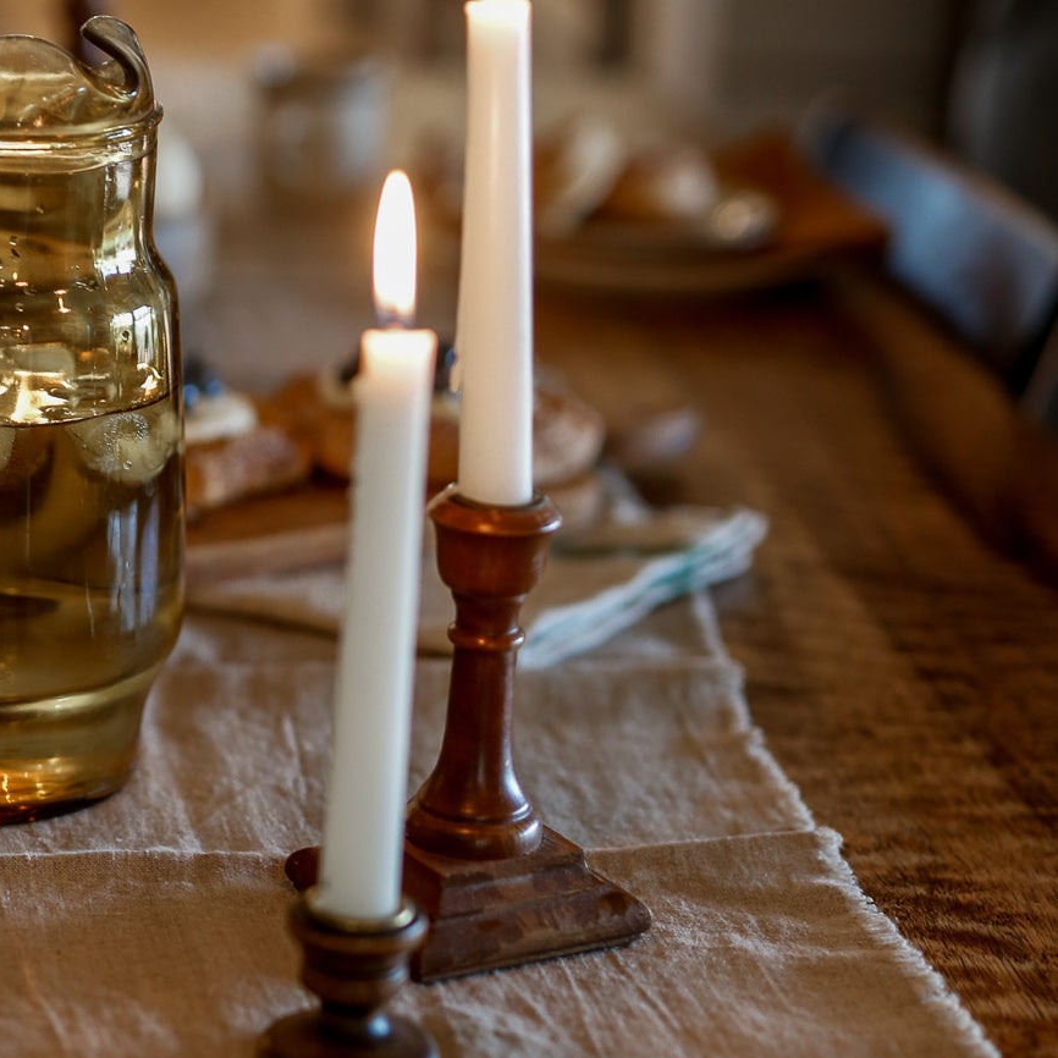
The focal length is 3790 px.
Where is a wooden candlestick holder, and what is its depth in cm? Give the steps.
Position in the image: (479, 782)
Endpoints: (474, 501), (503, 966)
Span in the image = sqrt((503 - 474)**2 + (966 - 501)**2) = 466 px
Physical span ~ 12.5 cm
Depth = focal length * physical span / span in the image = 3790 * 12.5 / 466 = 101.7 cm
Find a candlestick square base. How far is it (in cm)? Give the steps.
Position in the image: (506, 907)
Endpoints: (293, 887), (651, 914)
Span in the image = sqrt((651 - 293)**2 + (914 - 887)**2) = 359 px
Physical span ~ 9.6 cm
Depth = focal length * physical span / span in the image = 3790 * 9.6 / 359 = 101.3 cm
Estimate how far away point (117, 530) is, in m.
1.041
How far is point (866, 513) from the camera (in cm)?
138.2
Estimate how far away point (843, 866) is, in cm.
107.7
